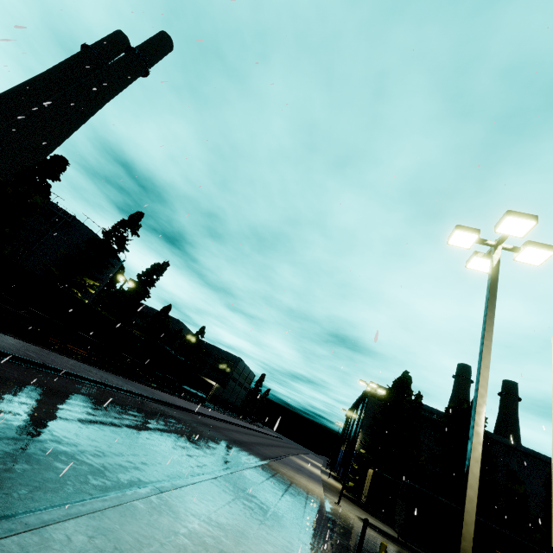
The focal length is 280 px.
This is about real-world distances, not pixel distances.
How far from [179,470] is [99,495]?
5.42 meters

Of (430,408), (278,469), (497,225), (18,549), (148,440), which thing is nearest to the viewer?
(18,549)

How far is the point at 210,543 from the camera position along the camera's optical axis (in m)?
6.27

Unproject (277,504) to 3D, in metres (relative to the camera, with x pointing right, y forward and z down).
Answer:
(0.06, 12.42, 10.23)

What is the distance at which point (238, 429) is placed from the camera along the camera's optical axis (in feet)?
151

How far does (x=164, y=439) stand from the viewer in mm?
14453

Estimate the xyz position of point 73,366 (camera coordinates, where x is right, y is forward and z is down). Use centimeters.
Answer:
(-1451, 1980, 646)

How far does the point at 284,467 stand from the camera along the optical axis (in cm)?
2670

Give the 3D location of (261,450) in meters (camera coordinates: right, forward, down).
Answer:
(-1.80, 32.94, 20.74)

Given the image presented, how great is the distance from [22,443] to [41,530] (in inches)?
152

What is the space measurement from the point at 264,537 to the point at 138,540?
15.6ft

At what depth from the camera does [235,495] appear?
34.4 ft

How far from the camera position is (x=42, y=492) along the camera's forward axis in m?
5.46

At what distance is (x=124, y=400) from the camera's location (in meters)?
19.1

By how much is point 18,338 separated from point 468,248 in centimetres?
2761

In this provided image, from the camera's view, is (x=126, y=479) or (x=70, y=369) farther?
(x=70, y=369)

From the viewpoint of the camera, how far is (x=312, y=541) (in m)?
9.98

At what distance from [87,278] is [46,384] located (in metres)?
25.9

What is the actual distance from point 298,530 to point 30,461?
9.30 m

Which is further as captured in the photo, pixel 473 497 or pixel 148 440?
pixel 148 440

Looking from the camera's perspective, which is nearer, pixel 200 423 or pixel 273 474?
pixel 273 474

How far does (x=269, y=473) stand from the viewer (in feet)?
61.3

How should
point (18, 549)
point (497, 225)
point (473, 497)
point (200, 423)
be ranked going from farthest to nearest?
point (200, 423) > point (497, 225) > point (473, 497) > point (18, 549)
